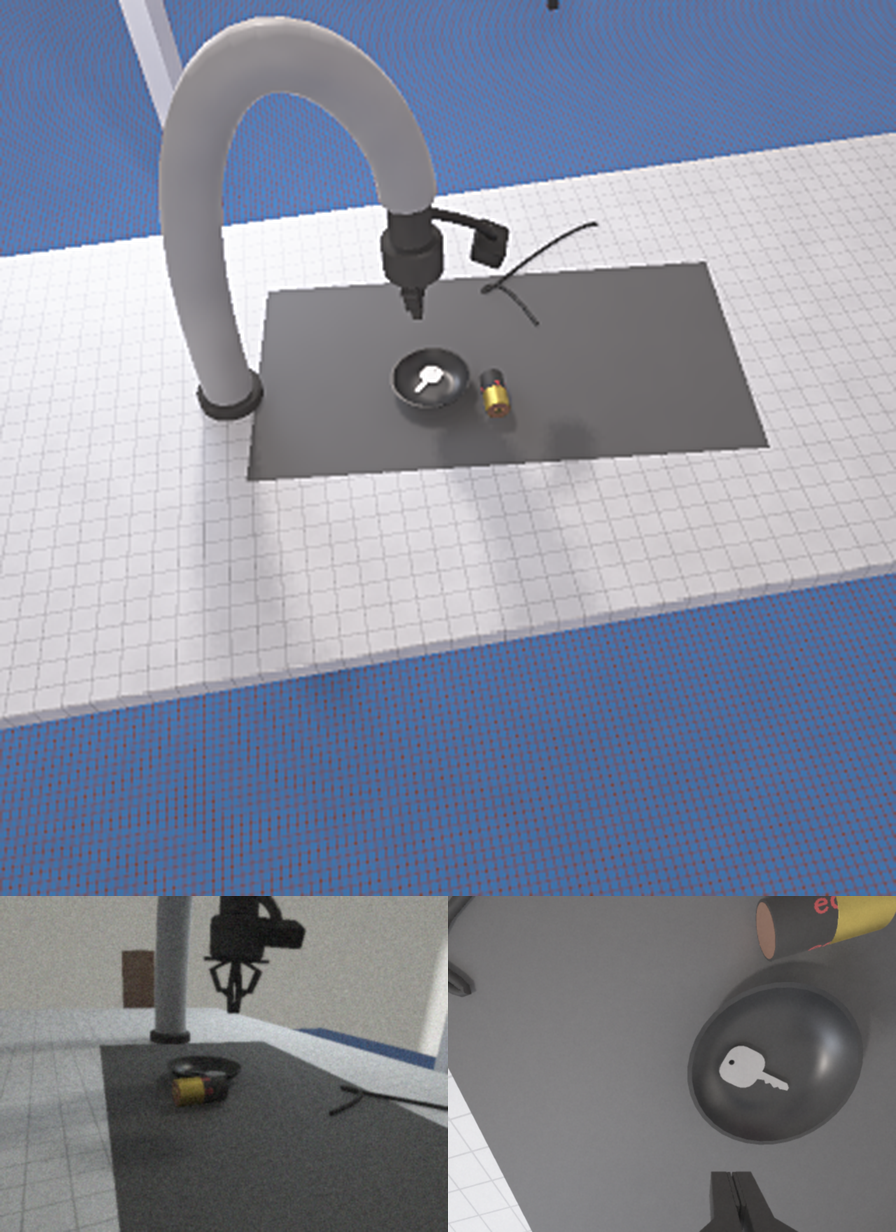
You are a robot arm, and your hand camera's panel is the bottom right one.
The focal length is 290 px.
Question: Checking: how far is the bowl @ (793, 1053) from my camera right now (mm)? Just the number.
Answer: 199

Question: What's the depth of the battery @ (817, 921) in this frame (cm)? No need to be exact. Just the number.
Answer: 14

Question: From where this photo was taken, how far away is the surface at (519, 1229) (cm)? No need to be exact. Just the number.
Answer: 26

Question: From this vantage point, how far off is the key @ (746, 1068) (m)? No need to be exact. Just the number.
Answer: 0.20

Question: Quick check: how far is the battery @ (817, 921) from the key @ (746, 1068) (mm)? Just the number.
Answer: 95

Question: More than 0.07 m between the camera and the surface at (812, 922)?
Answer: yes

